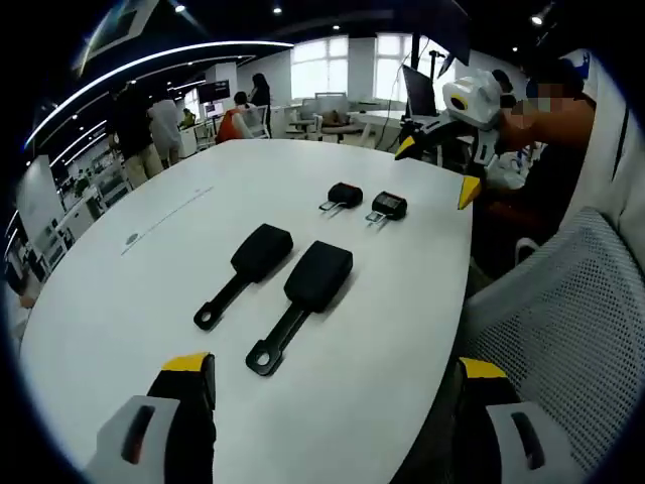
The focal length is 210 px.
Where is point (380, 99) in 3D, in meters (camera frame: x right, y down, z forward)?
(1.176, -3.741, 3.987)

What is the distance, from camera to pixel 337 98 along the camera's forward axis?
2889mm

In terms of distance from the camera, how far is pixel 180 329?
0.619ft

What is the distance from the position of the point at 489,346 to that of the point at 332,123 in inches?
132.36

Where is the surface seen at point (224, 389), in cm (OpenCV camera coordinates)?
(-9.7, 12.1, 14.8)

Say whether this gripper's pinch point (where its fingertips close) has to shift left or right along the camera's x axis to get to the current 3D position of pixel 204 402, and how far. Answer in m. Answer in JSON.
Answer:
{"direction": "left", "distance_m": 0.052}

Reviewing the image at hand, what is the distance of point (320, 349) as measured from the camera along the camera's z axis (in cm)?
18.6

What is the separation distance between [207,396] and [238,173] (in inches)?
21.85

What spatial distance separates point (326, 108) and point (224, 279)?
12.199 ft

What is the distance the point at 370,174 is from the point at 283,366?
0.444 metres

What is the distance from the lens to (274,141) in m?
0.776

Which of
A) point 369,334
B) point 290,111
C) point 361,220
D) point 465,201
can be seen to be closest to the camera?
point 369,334

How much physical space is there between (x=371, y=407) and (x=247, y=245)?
8.94 inches

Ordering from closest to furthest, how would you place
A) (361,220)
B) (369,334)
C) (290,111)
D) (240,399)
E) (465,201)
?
(240,399) → (369,334) → (465,201) → (361,220) → (290,111)

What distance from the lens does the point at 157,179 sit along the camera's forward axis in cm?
58.7

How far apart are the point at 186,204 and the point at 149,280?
9.13 inches

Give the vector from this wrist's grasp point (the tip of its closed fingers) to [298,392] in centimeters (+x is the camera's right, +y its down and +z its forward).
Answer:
(-3.1, 5.8, 3.9)

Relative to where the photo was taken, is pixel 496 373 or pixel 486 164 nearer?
pixel 496 373

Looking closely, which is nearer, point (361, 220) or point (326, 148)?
point (361, 220)

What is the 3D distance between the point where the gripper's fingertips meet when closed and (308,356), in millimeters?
76

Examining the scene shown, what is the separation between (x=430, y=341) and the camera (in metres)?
0.188

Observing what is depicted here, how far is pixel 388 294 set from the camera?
23.2 cm

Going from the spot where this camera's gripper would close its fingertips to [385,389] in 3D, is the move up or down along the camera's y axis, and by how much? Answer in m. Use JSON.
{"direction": "down", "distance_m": 0.058}

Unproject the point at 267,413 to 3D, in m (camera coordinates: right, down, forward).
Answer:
(-0.053, 0.132, 0.138)

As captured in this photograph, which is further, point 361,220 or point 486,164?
point 361,220

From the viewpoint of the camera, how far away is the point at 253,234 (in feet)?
0.878

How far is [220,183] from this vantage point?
468 millimetres
